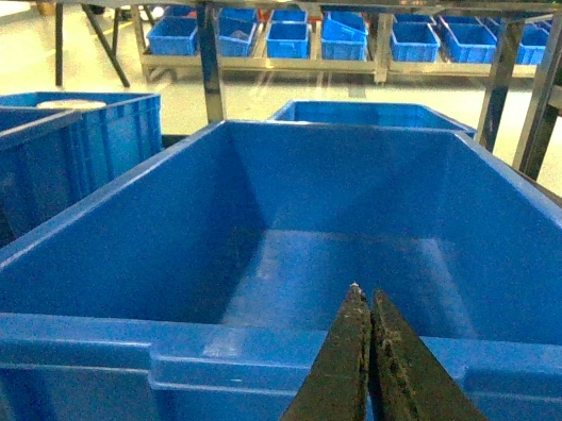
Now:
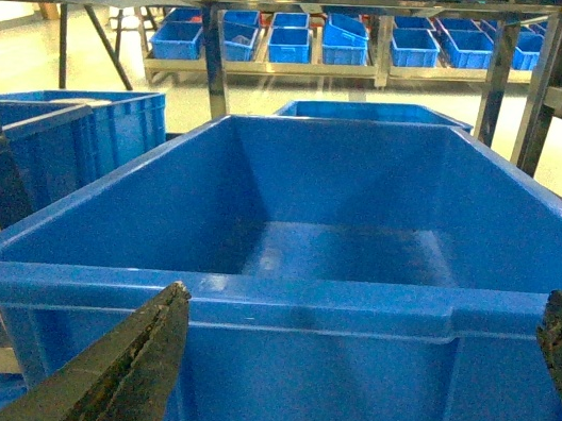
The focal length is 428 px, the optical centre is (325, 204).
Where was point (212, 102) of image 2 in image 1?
[208, 102]
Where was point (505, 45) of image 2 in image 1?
[508, 42]
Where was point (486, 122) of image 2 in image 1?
[490, 120]
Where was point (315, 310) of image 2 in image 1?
hidden
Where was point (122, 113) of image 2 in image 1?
[115, 116]
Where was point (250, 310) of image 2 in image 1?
[239, 372]
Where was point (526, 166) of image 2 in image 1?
[530, 166]
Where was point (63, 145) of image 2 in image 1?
[52, 153]
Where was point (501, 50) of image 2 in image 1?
[505, 47]
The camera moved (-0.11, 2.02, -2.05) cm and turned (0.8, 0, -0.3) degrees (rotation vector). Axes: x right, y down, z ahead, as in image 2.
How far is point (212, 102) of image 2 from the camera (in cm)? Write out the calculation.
In image 1: (208, 102)
Lens distortion: small
Without the rotation = (208, 102) rotated by (-0.8, 0, 0.3) degrees = (209, 108)
Shift in y = 108 − 102 = 6 px, too small to triangulate
Depth by eye ≈ 101.5 cm
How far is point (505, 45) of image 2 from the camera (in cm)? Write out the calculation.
In image 1: (508, 42)
Lens distortion: small
Without the rotation = (508, 42) rotated by (-0.8, 0, 0.3) degrees = (508, 50)
Shift in y = 50 − 45 = 5 px, too small to triangulate
Depth by eye ≈ 93.0 cm
